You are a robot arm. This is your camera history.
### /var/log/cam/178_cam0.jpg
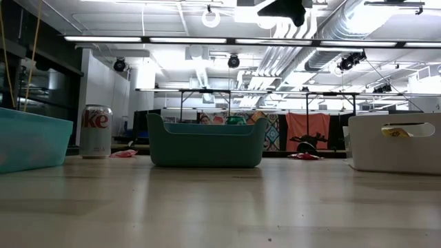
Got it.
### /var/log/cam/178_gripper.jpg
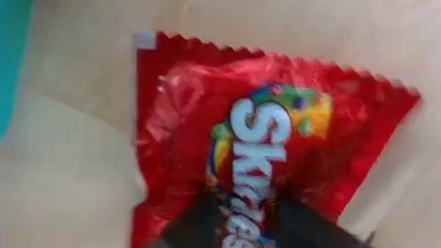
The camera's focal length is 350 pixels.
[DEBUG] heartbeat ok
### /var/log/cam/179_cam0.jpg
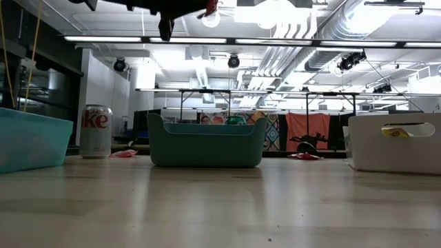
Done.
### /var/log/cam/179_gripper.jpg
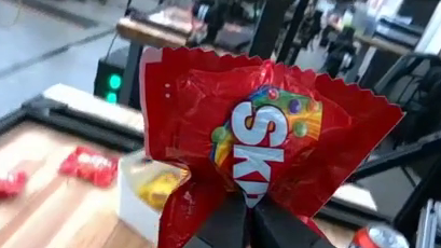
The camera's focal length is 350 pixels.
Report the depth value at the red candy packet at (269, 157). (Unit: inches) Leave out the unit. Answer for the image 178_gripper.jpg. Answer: 3.5
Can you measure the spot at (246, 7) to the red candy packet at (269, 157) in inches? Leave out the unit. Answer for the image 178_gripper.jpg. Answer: 1.5
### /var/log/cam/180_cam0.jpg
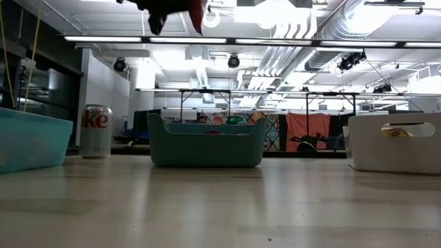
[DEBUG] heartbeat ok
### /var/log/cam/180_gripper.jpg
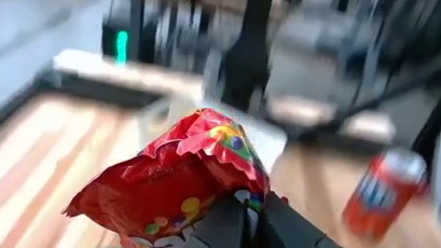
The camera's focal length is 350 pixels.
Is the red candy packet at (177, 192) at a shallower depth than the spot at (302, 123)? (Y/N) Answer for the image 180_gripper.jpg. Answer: Y
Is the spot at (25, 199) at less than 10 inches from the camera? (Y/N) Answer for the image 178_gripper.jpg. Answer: Y
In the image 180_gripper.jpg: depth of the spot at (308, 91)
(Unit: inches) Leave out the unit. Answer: 110.3
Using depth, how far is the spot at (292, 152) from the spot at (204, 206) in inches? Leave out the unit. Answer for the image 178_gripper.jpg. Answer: 1.0
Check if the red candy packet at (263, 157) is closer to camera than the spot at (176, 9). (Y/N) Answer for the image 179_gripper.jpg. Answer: Y
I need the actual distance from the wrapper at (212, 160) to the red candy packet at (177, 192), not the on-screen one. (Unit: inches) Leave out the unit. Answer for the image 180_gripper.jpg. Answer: 0.7
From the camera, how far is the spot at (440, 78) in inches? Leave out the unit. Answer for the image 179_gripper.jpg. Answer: 71.8
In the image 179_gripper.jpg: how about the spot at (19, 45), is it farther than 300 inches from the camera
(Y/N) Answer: N
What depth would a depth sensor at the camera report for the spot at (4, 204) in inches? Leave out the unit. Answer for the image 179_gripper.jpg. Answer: 17.6
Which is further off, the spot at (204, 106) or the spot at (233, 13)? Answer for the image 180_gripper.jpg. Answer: spot at (233, 13)
